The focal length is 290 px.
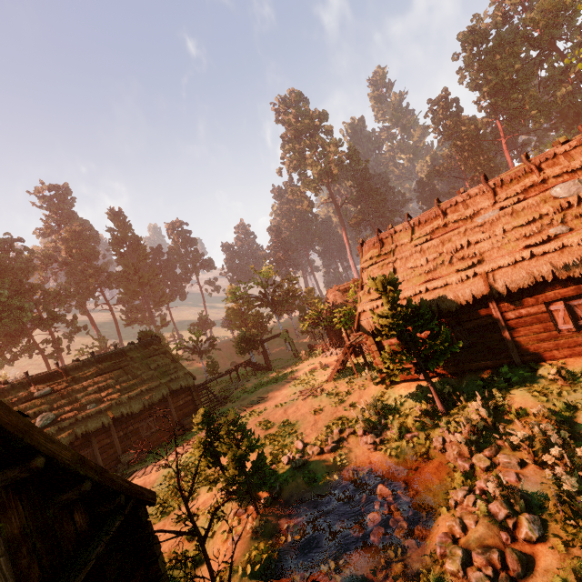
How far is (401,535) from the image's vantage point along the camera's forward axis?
8094 mm

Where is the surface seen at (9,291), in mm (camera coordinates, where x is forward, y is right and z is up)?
(43500, -42073, -68)

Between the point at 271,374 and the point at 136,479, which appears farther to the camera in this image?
the point at 271,374

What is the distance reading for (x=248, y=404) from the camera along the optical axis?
74.0ft

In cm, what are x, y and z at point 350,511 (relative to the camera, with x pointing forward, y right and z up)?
(1002, 205, -760)

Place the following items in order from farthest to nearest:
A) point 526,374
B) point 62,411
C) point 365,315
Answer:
1. point 62,411
2. point 365,315
3. point 526,374

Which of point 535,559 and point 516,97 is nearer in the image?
point 535,559

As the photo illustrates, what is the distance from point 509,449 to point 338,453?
20.3 ft

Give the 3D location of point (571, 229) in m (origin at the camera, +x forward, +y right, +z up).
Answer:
(10.60, 10.22, 2.24)

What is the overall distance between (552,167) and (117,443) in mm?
27998

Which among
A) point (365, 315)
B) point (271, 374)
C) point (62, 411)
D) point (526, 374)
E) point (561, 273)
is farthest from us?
point (271, 374)

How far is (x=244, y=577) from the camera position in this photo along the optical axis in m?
8.04

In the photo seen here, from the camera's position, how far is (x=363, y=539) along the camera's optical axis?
8.71 m

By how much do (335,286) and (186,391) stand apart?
19123mm

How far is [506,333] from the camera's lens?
11797mm

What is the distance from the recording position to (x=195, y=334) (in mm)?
41812

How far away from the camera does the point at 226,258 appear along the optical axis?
76.2m

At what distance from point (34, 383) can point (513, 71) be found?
260 feet

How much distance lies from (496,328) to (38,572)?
48.6 ft

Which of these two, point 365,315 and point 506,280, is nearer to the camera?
point 506,280

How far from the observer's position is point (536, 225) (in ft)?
37.4

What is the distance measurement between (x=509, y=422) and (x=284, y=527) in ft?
27.6

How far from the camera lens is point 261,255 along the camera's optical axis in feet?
256
